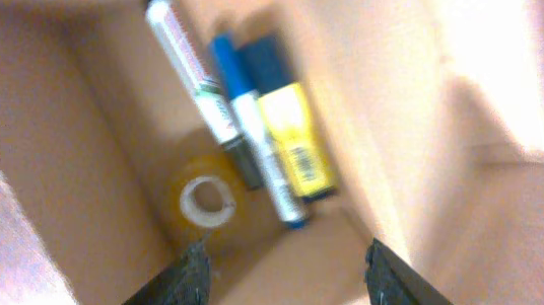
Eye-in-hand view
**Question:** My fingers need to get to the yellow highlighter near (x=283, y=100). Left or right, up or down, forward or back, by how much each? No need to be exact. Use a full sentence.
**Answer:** Reaching the yellow highlighter near (x=283, y=100) means the fingers travel 0.01 m left, 0.01 m up and 0.13 m forward.

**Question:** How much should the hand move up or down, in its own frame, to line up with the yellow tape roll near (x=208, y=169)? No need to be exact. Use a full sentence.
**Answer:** The gripper's vertical error to the yellow tape roll near (x=208, y=169), expressed in its own frame, is 0.04 m down.

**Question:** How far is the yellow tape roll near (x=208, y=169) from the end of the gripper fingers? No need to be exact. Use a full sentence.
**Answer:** Measured at the fingertips, my distance to the yellow tape roll near (x=208, y=169) is 0.14 m.

